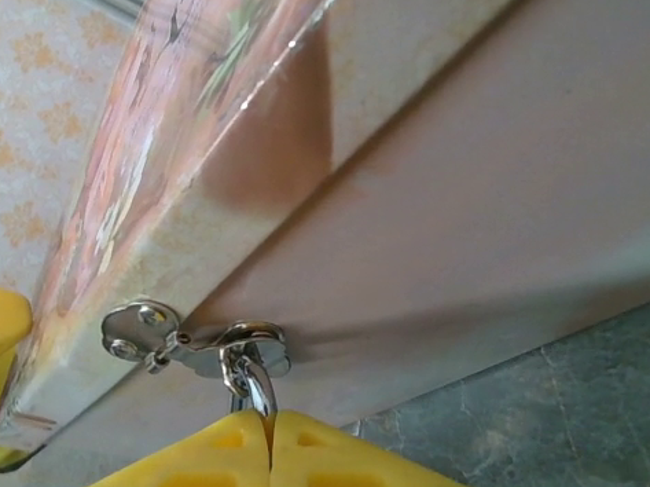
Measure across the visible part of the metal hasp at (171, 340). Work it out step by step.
Real size ≈ 3.7 cm
Endpoints: (102, 327), (290, 362)
Apparent size = √((290 - 102)² + (362 - 327)²) = 191 px
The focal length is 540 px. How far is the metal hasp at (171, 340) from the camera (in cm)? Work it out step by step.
Depth = focal length × real size / apparent size = 540 × 3.7 / 191 = 10.5 cm
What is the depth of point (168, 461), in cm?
7.3
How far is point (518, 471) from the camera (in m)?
0.11
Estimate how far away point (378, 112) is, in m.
0.06
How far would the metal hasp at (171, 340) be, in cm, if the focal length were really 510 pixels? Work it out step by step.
Depth = focal length × real size / apparent size = 510 × 3.7 / 191 = 9.9 cm
